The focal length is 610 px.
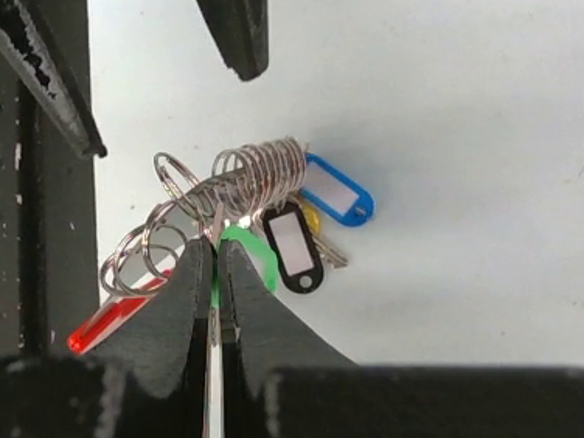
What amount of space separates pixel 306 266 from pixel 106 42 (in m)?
0.17

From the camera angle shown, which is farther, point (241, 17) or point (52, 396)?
point (241, 17)

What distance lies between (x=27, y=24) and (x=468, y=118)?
282mm

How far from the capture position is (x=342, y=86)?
13.18 inches

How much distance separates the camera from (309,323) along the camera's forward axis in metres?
0.32

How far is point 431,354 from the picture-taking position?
313mm

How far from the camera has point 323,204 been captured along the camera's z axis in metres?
0.32

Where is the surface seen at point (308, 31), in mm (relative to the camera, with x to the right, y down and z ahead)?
(9, -105, 339)

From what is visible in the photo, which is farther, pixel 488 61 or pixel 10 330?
pixel 488 61

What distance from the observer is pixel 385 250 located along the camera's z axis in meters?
0.32

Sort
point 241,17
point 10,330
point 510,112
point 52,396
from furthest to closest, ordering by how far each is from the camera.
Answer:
point 510,112 → point 10,330 → point 241,17 → point 52,396

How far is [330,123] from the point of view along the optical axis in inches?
13.05

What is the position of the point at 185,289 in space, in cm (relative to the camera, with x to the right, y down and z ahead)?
(-1.9, 1.2, 10.7)

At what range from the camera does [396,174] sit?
12.90 inches

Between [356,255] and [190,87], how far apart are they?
0.13 metres

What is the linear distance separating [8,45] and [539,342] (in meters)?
0.29

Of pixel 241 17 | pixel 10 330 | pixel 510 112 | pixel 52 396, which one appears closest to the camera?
pixel 52 396

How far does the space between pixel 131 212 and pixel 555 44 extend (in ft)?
0.81

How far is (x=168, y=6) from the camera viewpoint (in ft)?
1.12

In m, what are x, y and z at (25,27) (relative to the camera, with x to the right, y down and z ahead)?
(-0.040, -0.029, 0.086)

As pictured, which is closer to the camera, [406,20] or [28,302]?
[28,302]

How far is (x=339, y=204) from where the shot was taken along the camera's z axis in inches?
12.71

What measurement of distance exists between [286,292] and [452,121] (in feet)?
0.42
